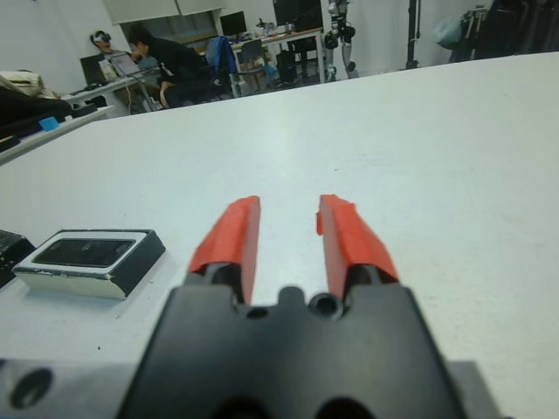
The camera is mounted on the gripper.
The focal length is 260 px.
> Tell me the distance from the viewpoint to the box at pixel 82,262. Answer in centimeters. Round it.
Looks like 18 centimeters.
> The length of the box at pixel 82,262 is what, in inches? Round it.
close to 4 inches
